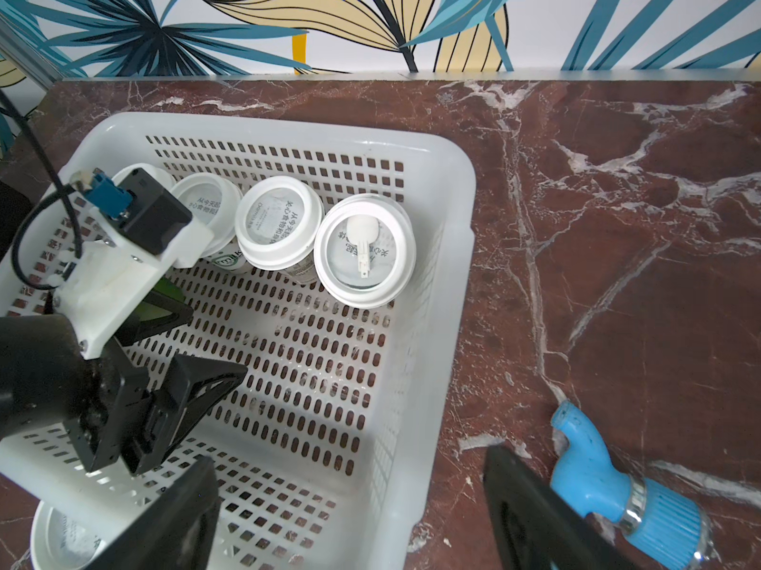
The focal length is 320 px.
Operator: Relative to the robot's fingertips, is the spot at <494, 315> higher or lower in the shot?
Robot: higher
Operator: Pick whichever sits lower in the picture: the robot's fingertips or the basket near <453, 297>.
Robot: the robot's fingertips
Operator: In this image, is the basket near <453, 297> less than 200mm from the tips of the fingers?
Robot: yep
